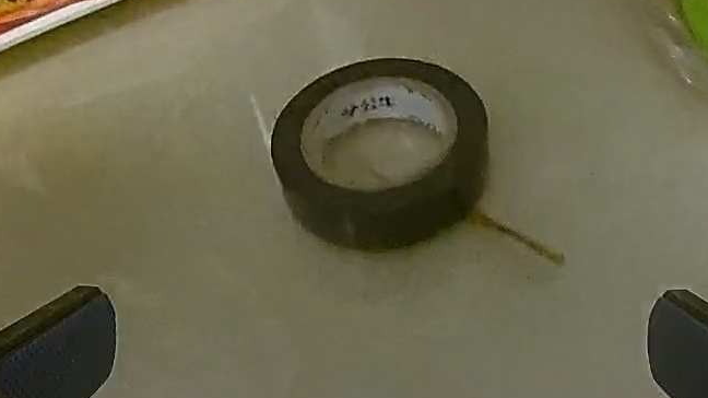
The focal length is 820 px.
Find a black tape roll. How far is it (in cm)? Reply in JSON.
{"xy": [410, 91], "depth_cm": 28.5}
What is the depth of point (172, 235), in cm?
27.2
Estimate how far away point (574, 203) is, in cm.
26.0
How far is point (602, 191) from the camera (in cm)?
26.3
